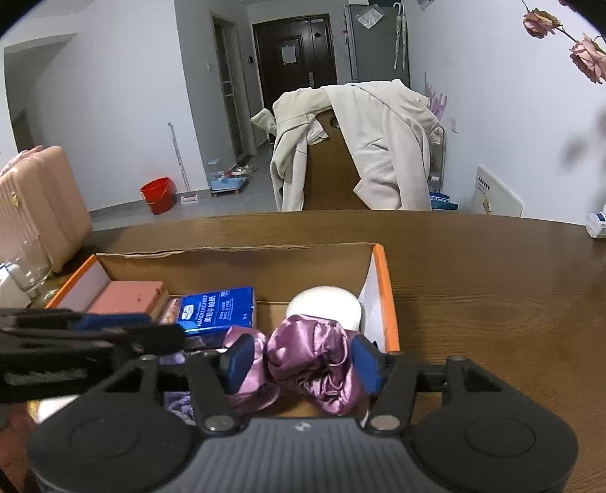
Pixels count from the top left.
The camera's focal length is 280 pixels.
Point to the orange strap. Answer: The camera can't see the orange strap from here.
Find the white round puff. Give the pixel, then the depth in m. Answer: x=326, y=303, 0.225 m
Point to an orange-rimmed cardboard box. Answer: x=235, y=265
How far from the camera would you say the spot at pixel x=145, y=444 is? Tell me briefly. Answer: 0.042 m.
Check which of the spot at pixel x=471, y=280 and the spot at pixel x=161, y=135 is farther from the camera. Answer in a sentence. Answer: That's the spot at pixel x=161, y=135.
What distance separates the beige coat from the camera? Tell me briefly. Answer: Depth: 0.764 m.
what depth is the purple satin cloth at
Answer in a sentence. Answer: That's 0.141 m.
